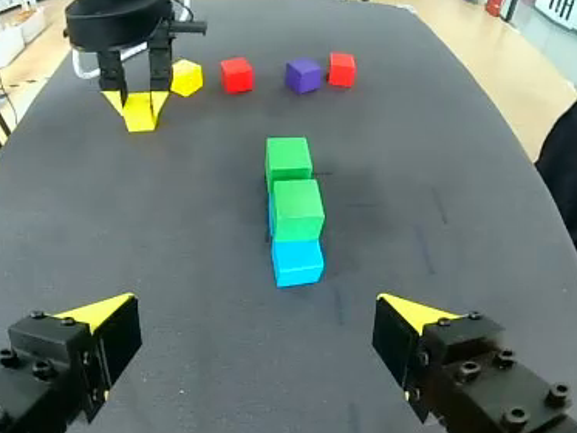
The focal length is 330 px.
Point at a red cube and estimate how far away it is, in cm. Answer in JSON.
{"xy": [235, 71], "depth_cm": 35.7}
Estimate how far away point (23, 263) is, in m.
0.227
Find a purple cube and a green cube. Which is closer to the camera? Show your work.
Purple cube: at (305, 73), depth ≈ 35.6 cm
Green cube: at (297, 207), depth ≈ 20.3 cm
Compare the depths: 20.3 < 35.6
Answer: green cube
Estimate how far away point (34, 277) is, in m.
0.220
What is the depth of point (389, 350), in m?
0.089
